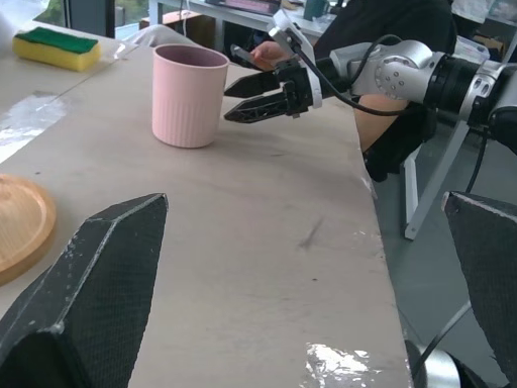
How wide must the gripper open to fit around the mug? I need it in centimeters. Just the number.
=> 7.2
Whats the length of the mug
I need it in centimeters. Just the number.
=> 11.9
